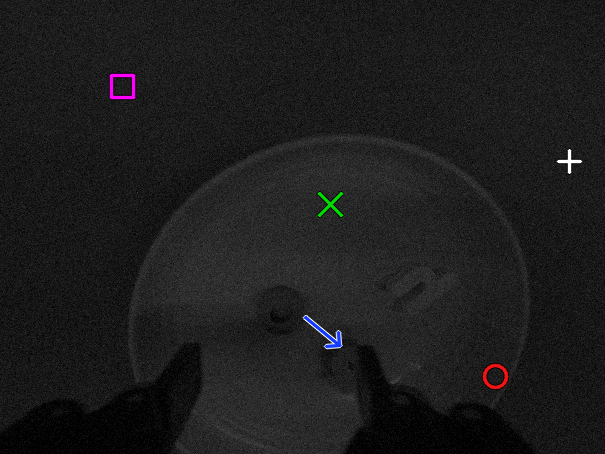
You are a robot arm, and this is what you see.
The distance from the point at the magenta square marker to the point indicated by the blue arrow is 0.168 meters.
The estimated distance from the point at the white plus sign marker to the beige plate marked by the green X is 0.132 meters.
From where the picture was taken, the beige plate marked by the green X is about 0.183 meters away.
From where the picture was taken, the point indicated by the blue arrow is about 0.201 meters away.
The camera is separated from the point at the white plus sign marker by 0.194 meters.
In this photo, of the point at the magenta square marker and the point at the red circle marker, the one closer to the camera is the point at the magenta square marker.
